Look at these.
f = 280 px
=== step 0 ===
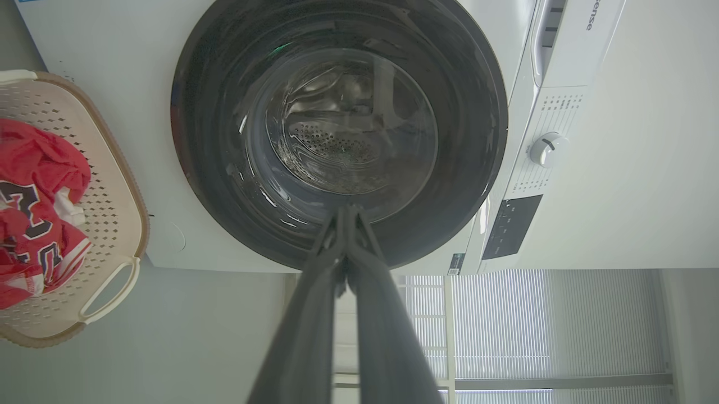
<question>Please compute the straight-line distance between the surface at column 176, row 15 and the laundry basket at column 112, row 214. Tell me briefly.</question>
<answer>Straight line: 33.8 centimetres.</answer>
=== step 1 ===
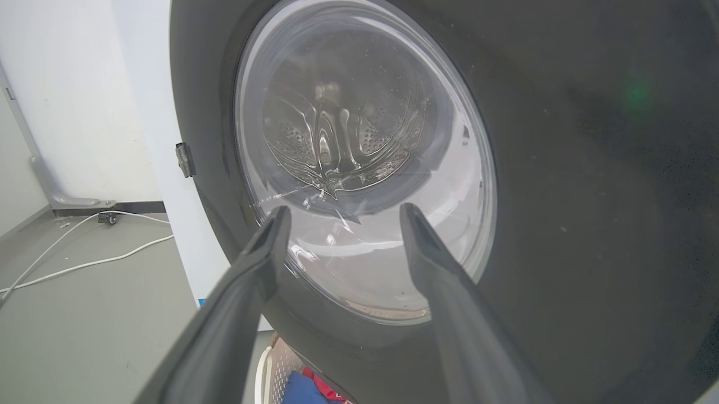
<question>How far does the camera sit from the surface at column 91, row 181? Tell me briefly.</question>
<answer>About 96.3 centimetres from the camera.</answer>
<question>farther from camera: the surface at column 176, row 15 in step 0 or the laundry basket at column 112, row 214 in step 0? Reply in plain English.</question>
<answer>Looks like the laundry basket at column 112, row 214 in step 0.</answer>
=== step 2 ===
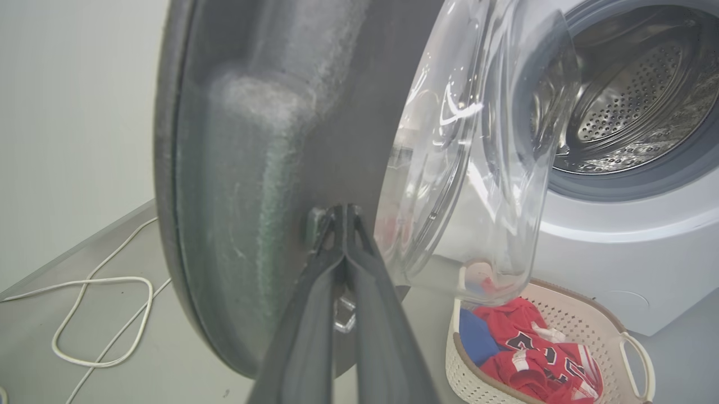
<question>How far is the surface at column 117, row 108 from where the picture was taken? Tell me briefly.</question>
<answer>66.7 centimetres, roughly.</answer>
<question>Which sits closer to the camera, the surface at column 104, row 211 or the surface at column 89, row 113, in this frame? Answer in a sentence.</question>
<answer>The surface at column 89, row 113 is closer to the camera.</answer>
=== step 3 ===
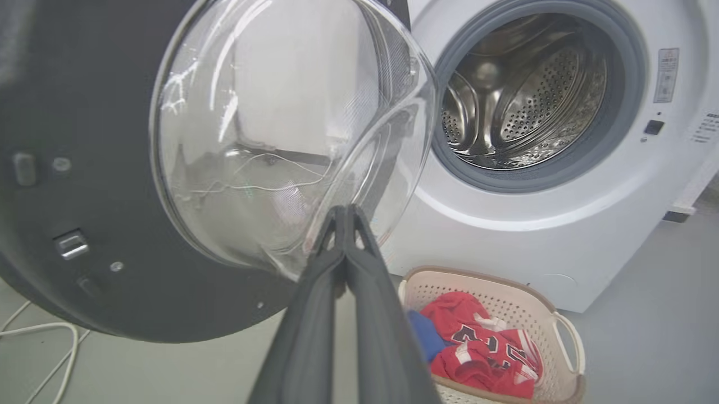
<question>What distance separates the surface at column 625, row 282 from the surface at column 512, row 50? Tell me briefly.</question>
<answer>75.1 centimetres or so.</answer>
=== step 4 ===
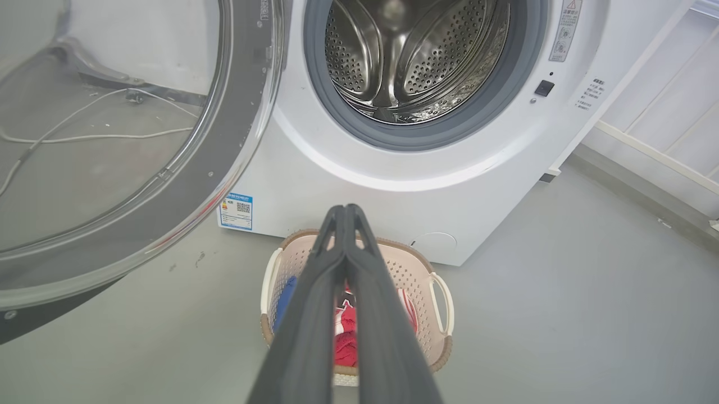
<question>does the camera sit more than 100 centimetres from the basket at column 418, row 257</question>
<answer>no</answer>
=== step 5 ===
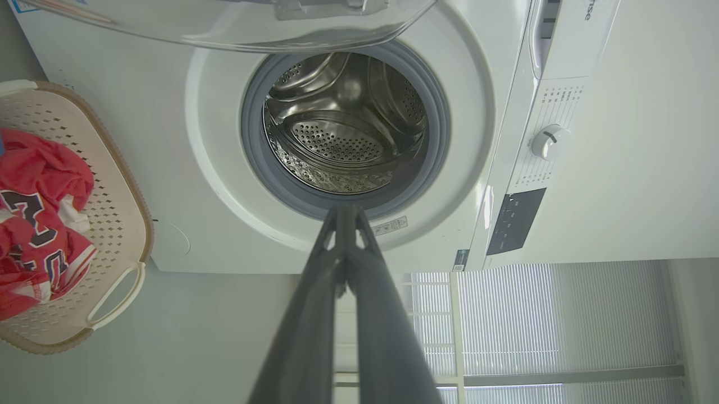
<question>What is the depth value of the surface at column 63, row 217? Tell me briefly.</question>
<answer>41.3 centimetres or so.</answer>
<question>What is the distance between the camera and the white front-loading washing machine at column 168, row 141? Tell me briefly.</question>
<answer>45.4 centimetres or so.</answer>
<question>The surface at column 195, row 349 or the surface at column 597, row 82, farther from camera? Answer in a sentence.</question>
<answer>It's the surface at column 195, row 349.</answer>
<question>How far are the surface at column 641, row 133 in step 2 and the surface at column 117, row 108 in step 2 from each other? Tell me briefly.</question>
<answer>Close to 131.2 centimetres.</answer>
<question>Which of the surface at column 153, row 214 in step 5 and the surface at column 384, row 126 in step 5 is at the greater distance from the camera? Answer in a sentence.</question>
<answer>The surface at column 384, row 126 in step 5 is farther.</answer>
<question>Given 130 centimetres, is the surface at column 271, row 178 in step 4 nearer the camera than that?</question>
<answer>yes</answer>
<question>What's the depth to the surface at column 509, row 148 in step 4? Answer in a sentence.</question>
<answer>The surface at column 509, row 148 in step 4 sits about 49.5 centimetres away.</answer>
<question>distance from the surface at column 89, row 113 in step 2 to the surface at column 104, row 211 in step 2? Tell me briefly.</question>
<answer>28.8 centimetres</answer>
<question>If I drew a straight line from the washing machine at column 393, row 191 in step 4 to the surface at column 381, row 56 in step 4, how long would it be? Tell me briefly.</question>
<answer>approx 42.8 centimetres</answer>
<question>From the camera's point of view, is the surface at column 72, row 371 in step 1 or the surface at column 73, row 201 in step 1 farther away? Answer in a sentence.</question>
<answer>The surface at column 73, row 201 in step 1 sits farther back.</answer>
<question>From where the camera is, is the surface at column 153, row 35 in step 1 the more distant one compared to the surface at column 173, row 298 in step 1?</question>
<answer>no</answer>
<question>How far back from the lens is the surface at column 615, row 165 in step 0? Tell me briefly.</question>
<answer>Estimated at 49.5 centimetres.</answer>
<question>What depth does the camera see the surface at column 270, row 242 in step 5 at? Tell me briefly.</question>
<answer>57.3 centimetres, roughly.</answer>
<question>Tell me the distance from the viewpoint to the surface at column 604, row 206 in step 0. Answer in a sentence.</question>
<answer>The surface at column 604, row 206 in step 0 sits about 55.2 centimetres away.</answer>
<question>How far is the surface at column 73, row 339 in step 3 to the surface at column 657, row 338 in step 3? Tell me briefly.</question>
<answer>136.4 centimetres or so.</answer>
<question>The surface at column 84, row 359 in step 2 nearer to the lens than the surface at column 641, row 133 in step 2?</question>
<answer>yes</answer>
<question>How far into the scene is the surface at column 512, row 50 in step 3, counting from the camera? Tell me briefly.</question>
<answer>About 72.8 centimetres.</answer>
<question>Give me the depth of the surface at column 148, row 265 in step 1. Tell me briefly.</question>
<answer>Roughly 82.6 centimetres from the viewpoint.</answer>
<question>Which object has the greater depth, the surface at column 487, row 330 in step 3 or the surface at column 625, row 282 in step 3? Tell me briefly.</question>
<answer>The surface at column 625, row 282 in step 3.</answer>
